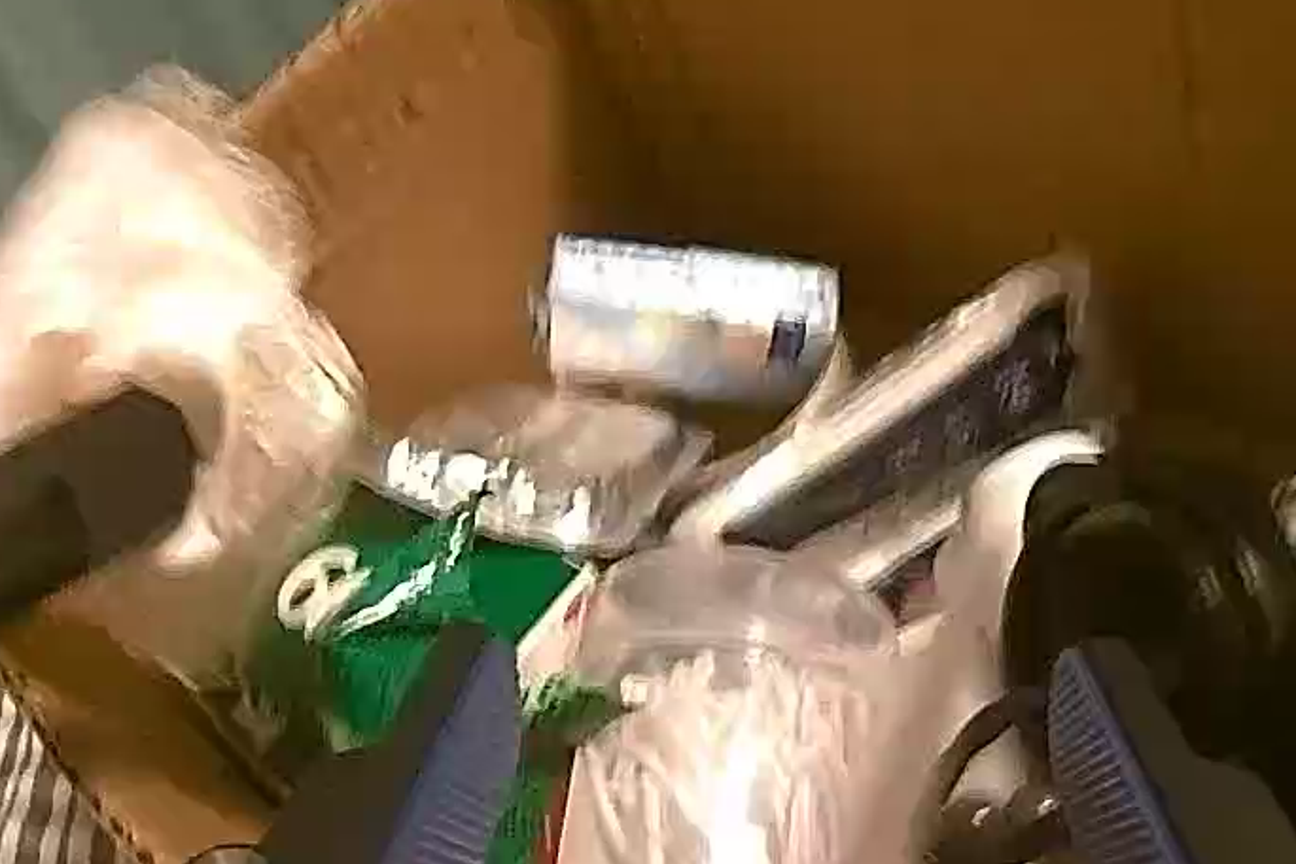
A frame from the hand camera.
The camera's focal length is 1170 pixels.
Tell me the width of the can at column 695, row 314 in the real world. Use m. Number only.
0.039
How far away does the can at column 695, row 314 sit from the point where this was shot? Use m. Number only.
0.294
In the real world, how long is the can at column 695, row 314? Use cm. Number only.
7.7
